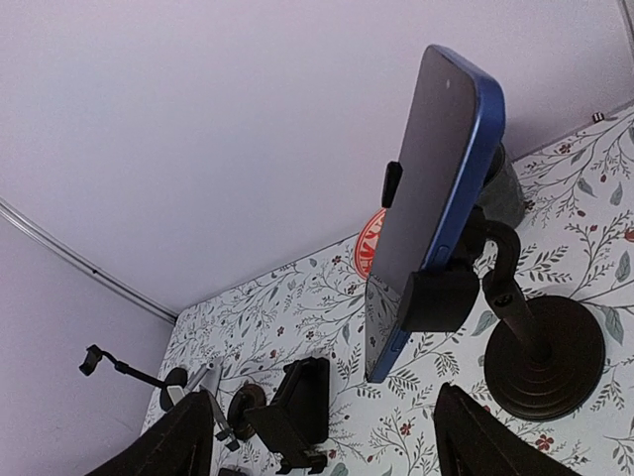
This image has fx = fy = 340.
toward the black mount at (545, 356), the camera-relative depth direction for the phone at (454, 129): farther
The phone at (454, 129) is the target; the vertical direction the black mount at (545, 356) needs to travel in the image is up.
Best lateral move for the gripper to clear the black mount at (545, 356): left.
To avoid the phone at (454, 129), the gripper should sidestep left.
